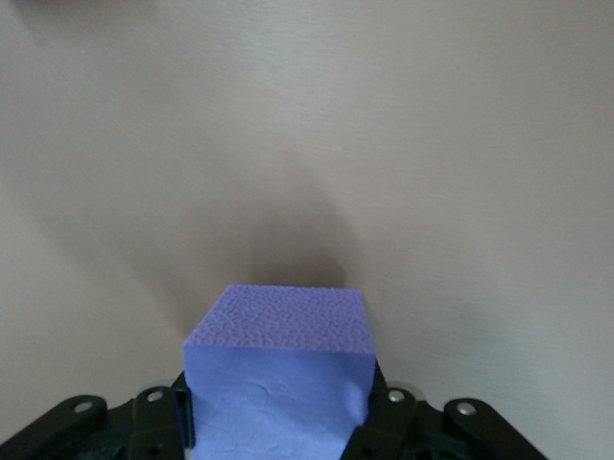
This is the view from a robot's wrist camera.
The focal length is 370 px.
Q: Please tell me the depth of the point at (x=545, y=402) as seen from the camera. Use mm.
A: Somewhere near 185 mm.
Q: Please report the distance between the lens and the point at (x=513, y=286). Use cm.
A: The point at (x=513, y=286) sits about 17.7 cm away.
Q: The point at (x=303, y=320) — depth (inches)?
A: It's about 5.3 in away.
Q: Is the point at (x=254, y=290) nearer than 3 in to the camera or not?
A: No
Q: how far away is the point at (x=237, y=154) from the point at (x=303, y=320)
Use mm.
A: I'd say 87 mm.
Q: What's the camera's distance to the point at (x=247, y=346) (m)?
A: The depth is 0.115 m.
